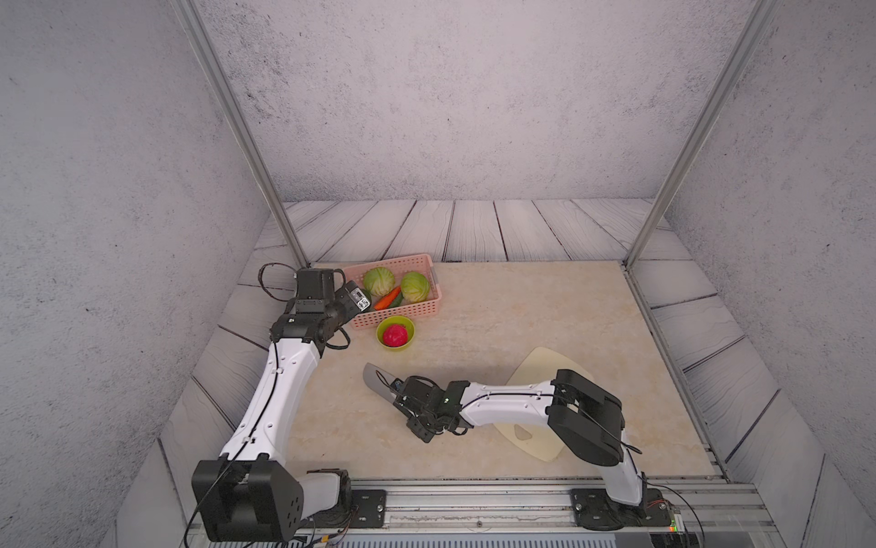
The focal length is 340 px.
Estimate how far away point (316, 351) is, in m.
0.542
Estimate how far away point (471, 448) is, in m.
0.834
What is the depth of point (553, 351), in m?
1.001
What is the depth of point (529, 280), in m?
1.192
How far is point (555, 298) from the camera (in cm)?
114.0
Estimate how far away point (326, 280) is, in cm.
62.0
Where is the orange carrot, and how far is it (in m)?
(388, 297), 1.111 m
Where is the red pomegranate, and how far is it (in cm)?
(395, 335), 96.7 cm
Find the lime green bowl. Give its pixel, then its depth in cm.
(383, 324), 100.9 cm
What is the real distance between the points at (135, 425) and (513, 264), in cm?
106.2
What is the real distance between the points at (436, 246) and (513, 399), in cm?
75.7
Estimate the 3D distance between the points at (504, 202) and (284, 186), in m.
0.676
